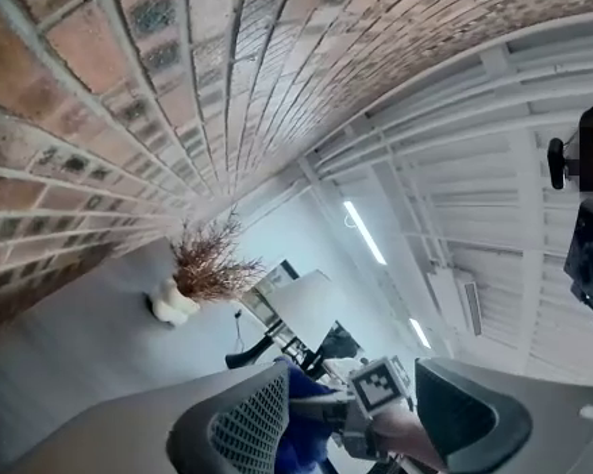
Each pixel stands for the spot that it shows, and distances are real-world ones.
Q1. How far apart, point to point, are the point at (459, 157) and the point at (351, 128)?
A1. It's about 1.25 m.

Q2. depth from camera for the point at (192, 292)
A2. About 0.44 m from the camera.

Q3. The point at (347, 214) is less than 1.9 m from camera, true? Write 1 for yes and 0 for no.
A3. 0

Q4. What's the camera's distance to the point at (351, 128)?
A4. The camera is 2.22 m from the point at (351, 128).

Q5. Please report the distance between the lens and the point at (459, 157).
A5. That's 1.53 m.

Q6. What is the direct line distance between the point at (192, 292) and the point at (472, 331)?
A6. That's roughly 3.87 m.

